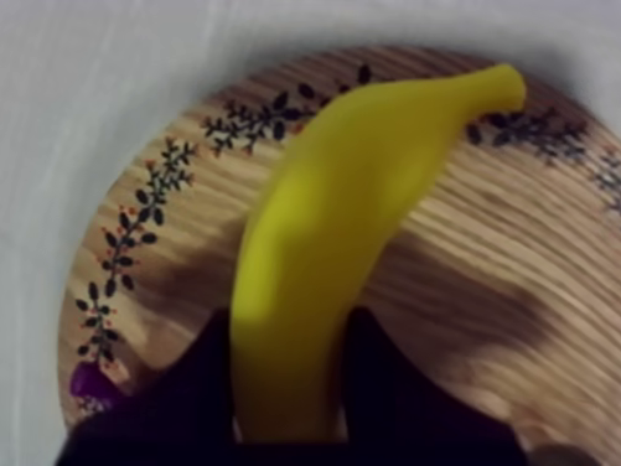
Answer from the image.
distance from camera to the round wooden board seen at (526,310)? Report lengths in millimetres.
173 millimetres
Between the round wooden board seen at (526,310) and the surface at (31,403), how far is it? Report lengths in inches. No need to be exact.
10 inches
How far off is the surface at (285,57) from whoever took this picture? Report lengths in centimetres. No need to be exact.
19 centimetres
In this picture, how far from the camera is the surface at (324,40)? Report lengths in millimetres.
186 millimetres
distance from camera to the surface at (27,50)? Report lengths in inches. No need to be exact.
9 inches
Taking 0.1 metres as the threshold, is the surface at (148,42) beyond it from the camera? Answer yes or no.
yes
